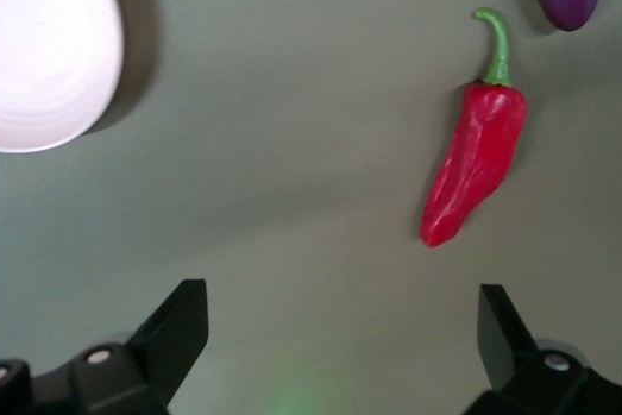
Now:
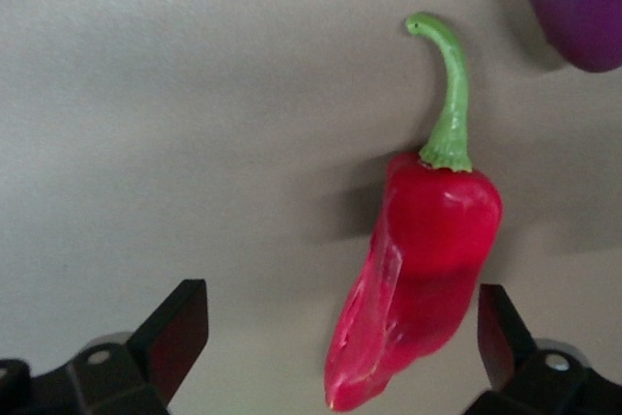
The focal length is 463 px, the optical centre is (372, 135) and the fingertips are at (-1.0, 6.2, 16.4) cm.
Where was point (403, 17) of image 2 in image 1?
[473, 10]
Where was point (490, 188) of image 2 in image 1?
[521, 95]
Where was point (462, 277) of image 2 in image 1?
[510, 135]
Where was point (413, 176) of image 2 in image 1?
[481, 89]
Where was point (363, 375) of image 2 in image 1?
[454, 207]
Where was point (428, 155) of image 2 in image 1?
[489, 78]
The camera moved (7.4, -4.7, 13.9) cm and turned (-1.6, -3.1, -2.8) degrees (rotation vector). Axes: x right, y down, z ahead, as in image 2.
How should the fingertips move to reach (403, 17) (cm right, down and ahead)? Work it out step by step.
In image 1: (473, 10)
Lens distortion: small
With the camera's turn undone = (473, 10) rotated by (1.6, 3.1, 2.8) degrees = (507, 0)
Disparity in x = 507 - 403 = 104 px
Pixels from centre = 507 - 372 = 135 px
Depth = (focal length × move right - pixels from centre × move ahead) / disparity = (463 × 7.4 - 135 × 13.9) / 104 = (3426.2 - 1876.5) / 104 = 1549.7 / 104 = 14.9 cm
Right of the camera = (x - centre x) × depth / focal length = (403 - 372) × 14.9 / 463 = 1.0 cm
Down from the camera = (y - centre y) × depth / focal length = (17 - 135) × 14.9 / 463 = -3.8 cm
Offset = (right, down, depth) - fingertips = (1.0, -3.8, 14.9) - (-1.0, 6.2, 16.4) = (2.0, -10.0, -1.5) cm
Between the fingers? no
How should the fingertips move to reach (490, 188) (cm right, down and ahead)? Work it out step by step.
In image 1: (521, 95)
Lens distortion: small
With the camera's turn undone = (521, 95) rotated by (1.6, 3.1, 2.8) degrees = (552, 89)
Disparity in y = 89 - 188 = -99 px
Pixels from centre = 89 - 135 = -46 px
Depth = (focal length × move down - pixels from centre × move ahead) / disparity = (463 × (-4.7) - (-46) × 13.9) / (-99) = (-2176.1 - (-639.4)) / (-99) = -1536.7 / (-99) = 15.5 cm
Right of the camera = (x - centre x) × depth / focal length = (490 - 372) × 15.5 / 463 = 4.0 cm
Down from the camera = (y - centre y) × depth / focal length = (188 - 135) × 15.5 / 463 = 1.8 cm
Offset = (right, down, depth) - fingertips = (4.0, 1.8, 15.5) - (-1.0, 6.2, 16.4) = (5.0, -4.4, -0.9) cm
Between the fingers? no
